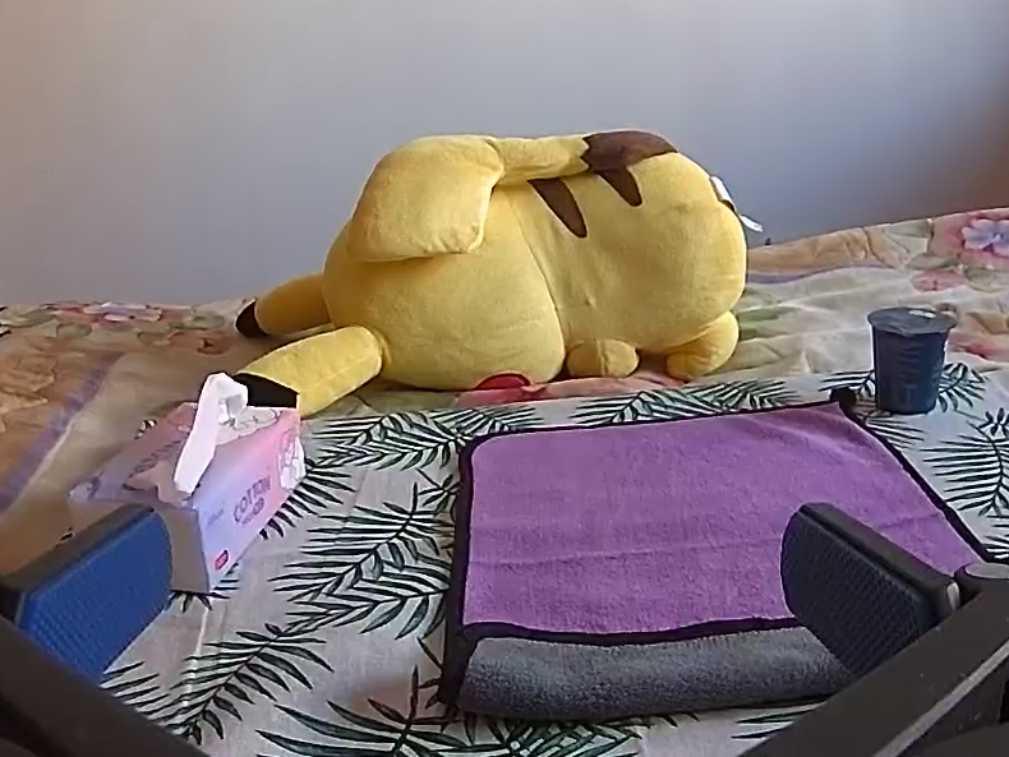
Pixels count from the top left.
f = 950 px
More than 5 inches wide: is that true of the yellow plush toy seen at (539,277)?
yes
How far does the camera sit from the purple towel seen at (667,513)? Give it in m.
0.536 metres
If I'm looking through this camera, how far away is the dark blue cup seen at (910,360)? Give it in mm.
640 millimetres
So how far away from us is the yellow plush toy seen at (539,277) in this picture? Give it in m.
0.828 metres
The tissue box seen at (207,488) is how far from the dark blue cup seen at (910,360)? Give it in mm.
484 millimetres
